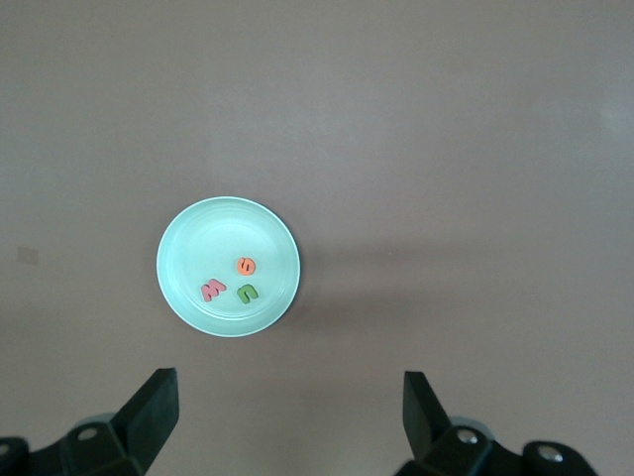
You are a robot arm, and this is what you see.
The camera sees pixel column 172, row 362 at a depth of 22.7 in.
Pixel column 493, row 235 appears at a camera distance of 21.5 in.
From the viewpoint of this photo, pixel column 544, row 73 is 20.3 in away.
